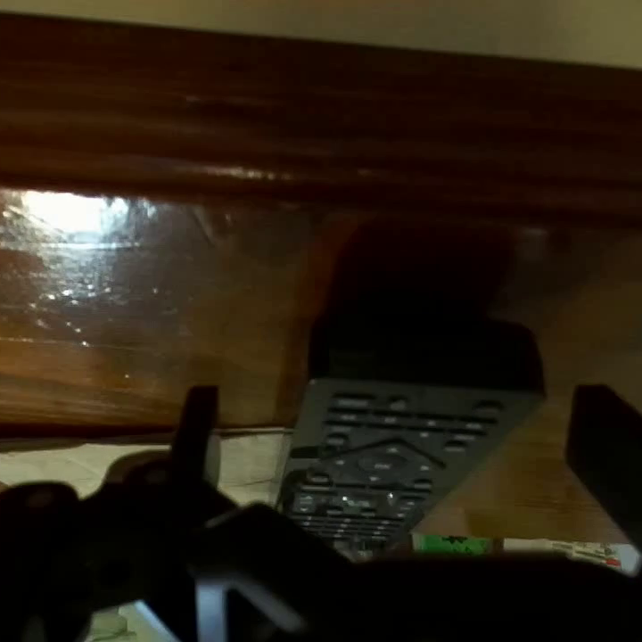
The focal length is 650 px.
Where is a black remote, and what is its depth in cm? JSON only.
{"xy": [416, 398], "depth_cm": 15.1}
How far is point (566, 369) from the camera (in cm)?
19.0
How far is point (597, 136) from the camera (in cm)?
13.5
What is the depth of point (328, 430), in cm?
16.8
